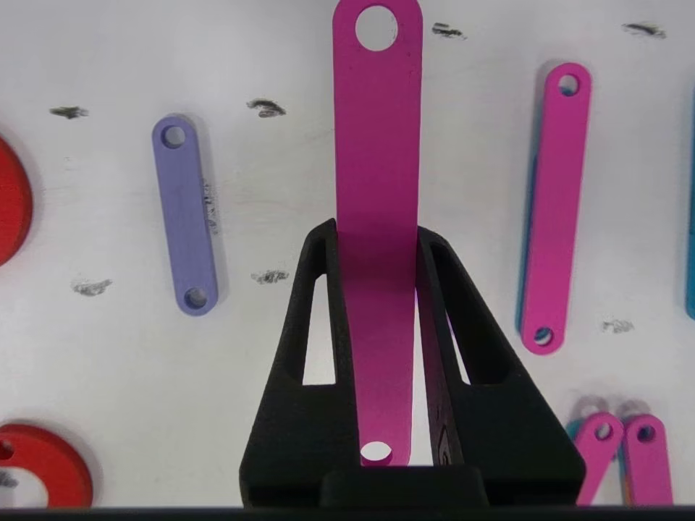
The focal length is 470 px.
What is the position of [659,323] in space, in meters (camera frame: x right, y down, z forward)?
(0.157, 0.031, 0.234)

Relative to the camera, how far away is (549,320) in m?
0.218

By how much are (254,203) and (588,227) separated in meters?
0.159

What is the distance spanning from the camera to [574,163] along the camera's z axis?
20.6 centimetres

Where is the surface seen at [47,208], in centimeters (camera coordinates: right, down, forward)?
(-13.6, -2.3, 20.8)

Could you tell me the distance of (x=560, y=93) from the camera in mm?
201

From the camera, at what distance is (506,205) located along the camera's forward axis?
22.1cm

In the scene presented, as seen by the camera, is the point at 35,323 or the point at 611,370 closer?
the point at 35,323

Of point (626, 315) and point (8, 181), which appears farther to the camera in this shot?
point (626, 315)

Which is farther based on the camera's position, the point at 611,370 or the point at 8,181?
the point at 611,370

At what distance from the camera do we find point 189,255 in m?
0.207

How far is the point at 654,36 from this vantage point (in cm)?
21.4

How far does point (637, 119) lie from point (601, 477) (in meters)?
0.175

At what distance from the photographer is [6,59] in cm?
19.9

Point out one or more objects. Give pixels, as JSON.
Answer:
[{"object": "bar", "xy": [376, 145]}]

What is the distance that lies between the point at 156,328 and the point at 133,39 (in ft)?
0.426

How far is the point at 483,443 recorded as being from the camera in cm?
7.1
